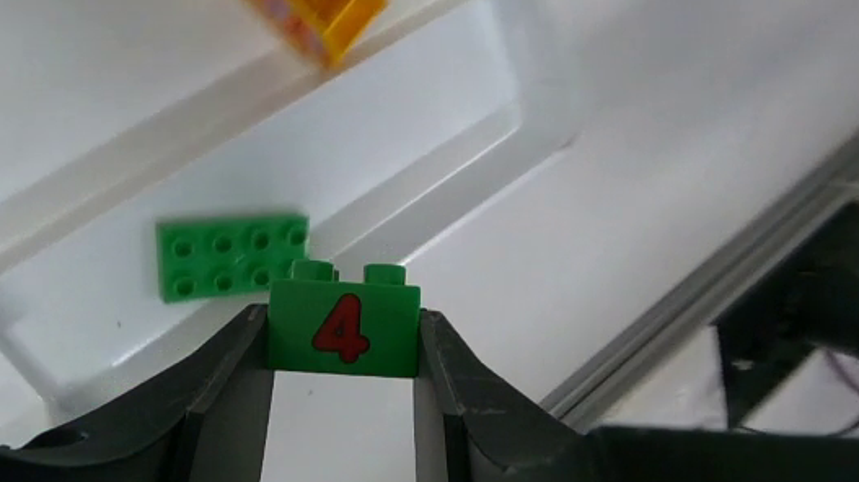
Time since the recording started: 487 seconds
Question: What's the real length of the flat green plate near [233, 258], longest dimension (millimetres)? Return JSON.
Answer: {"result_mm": 63}

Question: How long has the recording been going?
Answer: 487 seconds

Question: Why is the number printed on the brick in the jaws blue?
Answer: The number on that brick is actually red, not blue.

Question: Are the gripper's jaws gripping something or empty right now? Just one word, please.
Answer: Gripping

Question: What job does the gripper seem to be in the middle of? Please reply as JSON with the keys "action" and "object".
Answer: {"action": "holding or moving", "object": "toy building brick"}

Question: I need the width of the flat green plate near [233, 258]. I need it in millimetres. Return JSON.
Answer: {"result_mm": 34}

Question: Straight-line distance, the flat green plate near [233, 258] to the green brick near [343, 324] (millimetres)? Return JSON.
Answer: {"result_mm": 148}

